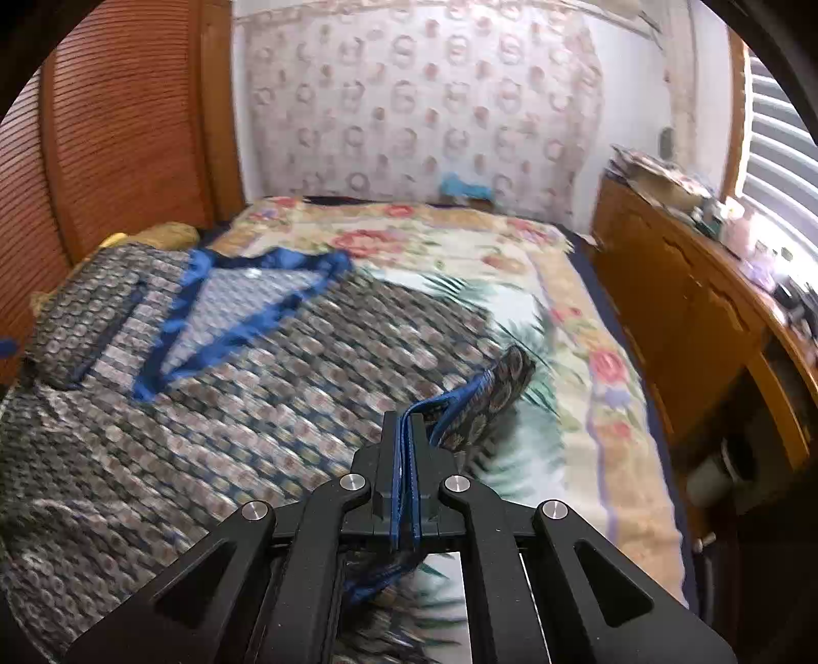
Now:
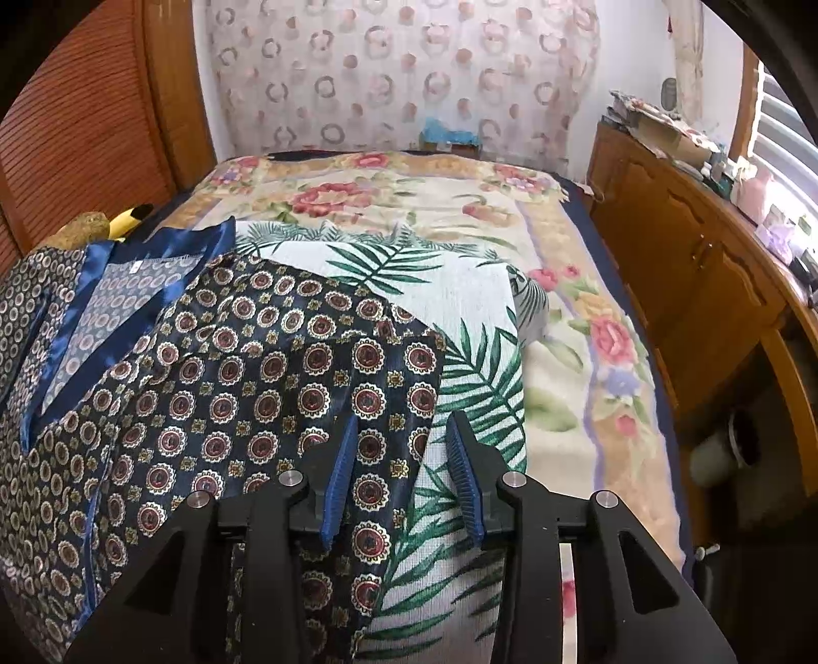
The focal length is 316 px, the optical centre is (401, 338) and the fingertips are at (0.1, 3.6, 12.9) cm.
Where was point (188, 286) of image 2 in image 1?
[322, 293]
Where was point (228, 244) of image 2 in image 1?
[347, 266]
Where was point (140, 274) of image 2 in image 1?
[261, 279]
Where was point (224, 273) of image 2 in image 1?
[350, 286]
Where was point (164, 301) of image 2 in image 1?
[304, 299]
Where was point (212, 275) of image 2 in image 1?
[341, 286]
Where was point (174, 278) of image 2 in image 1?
[303, 286]
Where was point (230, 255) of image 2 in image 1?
[352, 273]
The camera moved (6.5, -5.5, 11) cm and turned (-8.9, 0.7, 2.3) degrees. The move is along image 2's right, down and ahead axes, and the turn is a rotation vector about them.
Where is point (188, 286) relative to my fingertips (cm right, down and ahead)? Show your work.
Same point in image 1: (322, 293)
Lens distortion: too large to triangulate
Depth ≈ 17.0 cm
Right of the camera ≈ -13.9 cm
Down from the camera ≈ -3.4 cm
Offset = (right, down, depth) − fingertips = (-13.9, -3.4, 17.0) − (0.1, 3.6, 12.9) = (-14.0, -7.0, 4.1) cm
Is that point where the fingertips would close? no
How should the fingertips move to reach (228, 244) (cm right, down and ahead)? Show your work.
Same point in image 1: (347, 266)
Lens distortion: too large to triangulate
Depth ≈ 20.1 cm
Right of the camera ≈ -12.8 cm
Down from the camera ≈ -7.0 cm
Offset = (right, down, depth) − fingertips = (-12.8, -7.0, 20.1) − (0.1, 3.6, 12.9) = (-12.9, -10.6, 7.2) cm
Is that point where the fingertips would close? no
